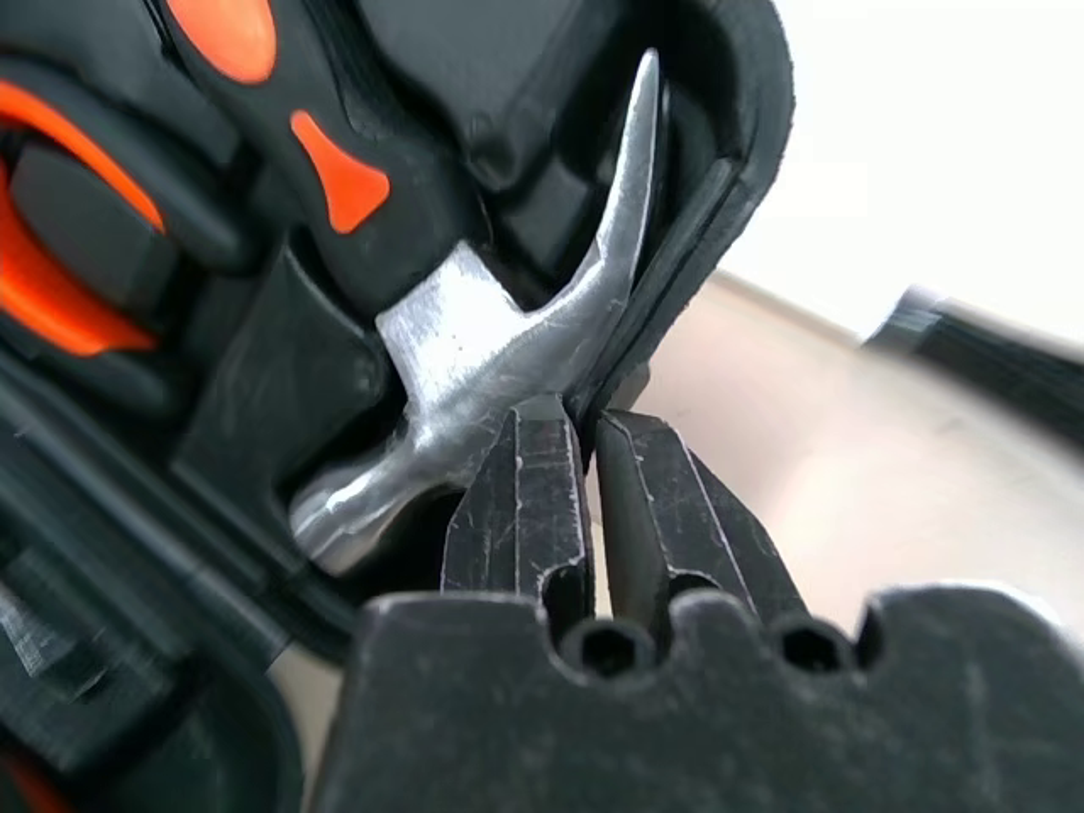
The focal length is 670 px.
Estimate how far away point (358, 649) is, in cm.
5.1
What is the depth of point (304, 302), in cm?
13.7
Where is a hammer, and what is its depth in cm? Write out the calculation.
Location: (471, 356)
Opposite edges: (440, 262), (567, 392)
Apparent size = sqrt((567 - 440)**2 + (392 - 262)**2) = 182 px
True size ~ 3.1 cm
Distance from the camera = focal length * true size / apparent size = 670 * 3.1 / 182 = 11.4 cm
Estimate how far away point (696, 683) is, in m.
0.05
